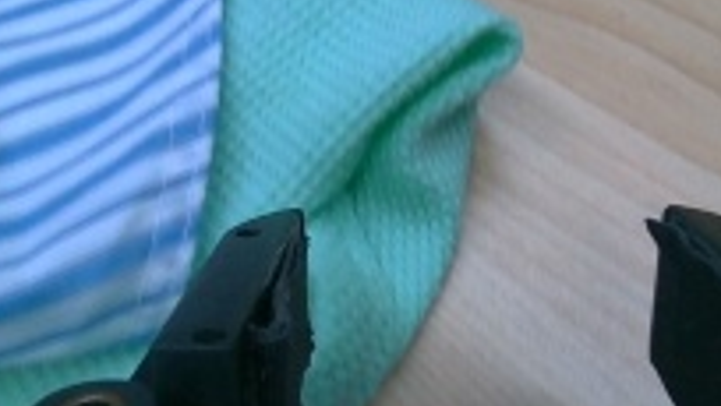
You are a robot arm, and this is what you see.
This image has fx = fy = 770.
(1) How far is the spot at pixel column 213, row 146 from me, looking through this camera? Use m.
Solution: Roughly 0.135 m from the viewpoint.
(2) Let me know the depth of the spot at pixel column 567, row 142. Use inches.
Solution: The camera is 5.9 in from the spot at pixel column 567, row 142.
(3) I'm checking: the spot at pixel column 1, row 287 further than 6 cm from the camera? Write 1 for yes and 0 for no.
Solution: 1
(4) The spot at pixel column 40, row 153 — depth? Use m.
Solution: Roughly 0.134 m.
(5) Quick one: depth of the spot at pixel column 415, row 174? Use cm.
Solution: Roughly 13.5 cm from the viewpoint.
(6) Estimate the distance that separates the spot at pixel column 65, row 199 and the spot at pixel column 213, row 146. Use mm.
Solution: It's about 25 mm.
